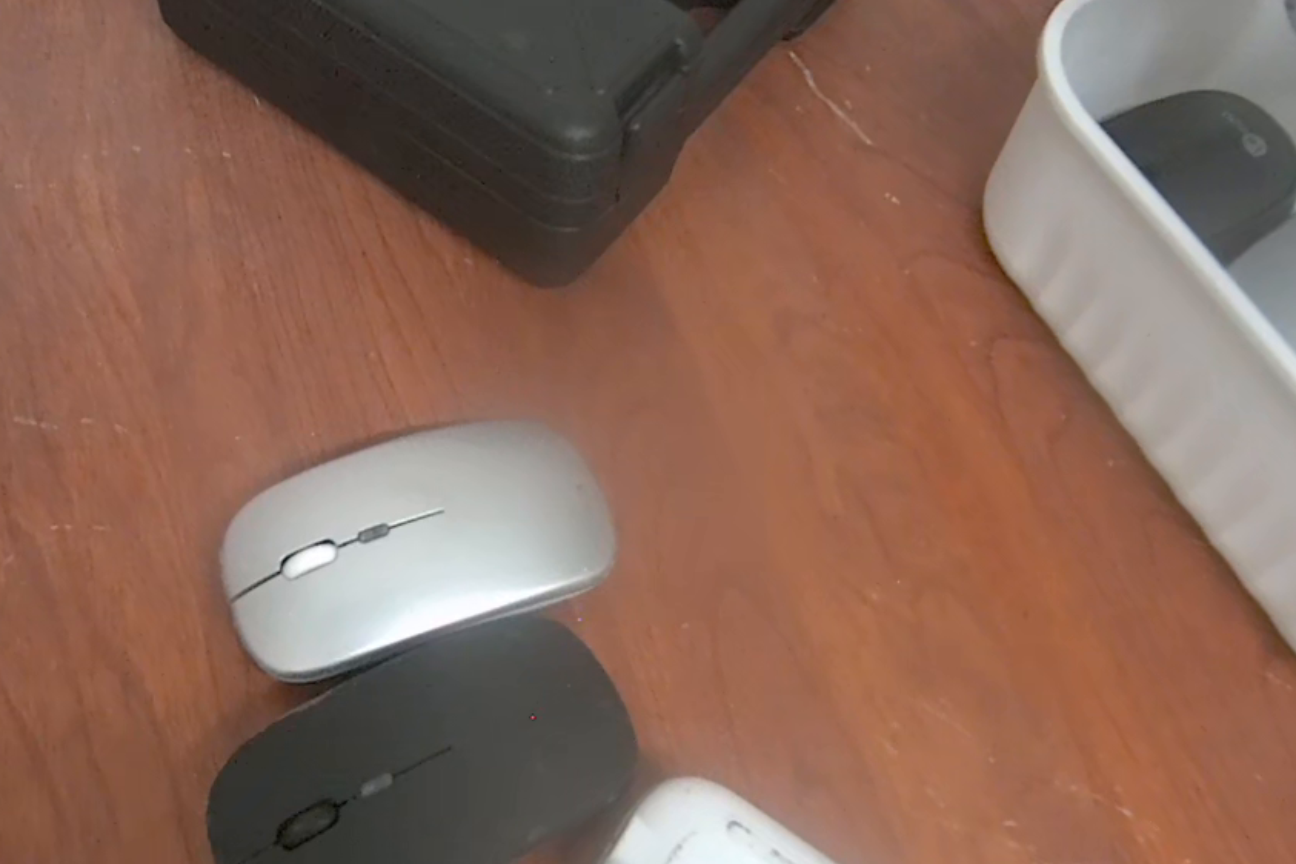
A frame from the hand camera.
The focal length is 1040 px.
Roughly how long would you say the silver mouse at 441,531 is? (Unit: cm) 10.7 centimeters
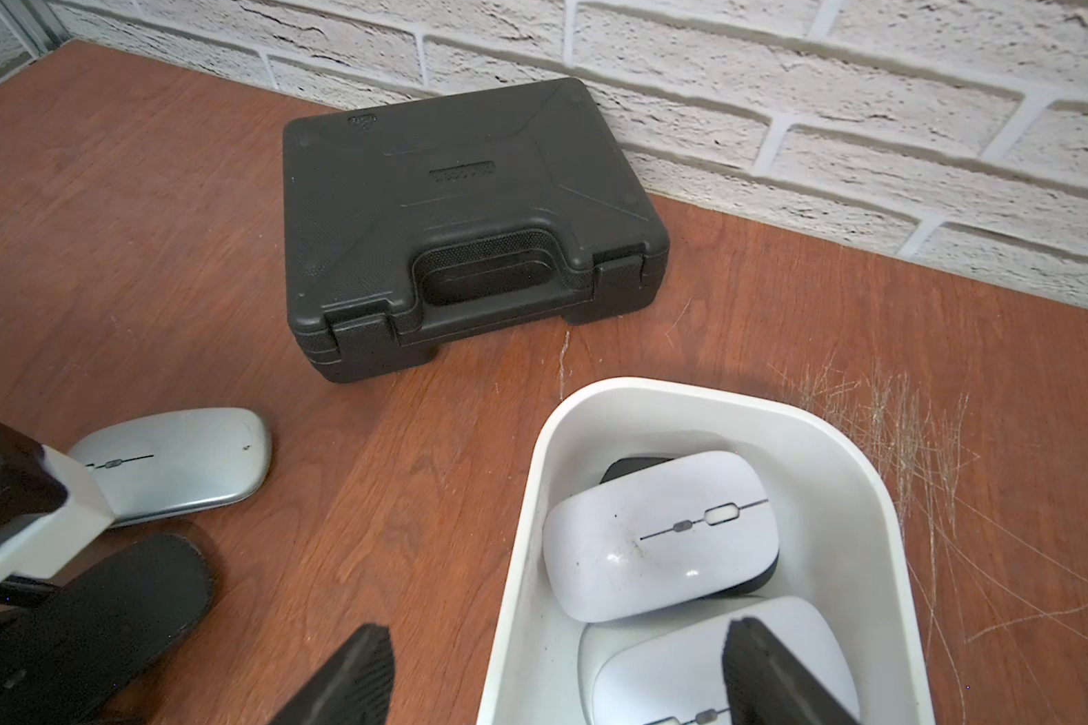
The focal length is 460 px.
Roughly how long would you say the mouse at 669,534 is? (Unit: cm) 10.8 centimeters
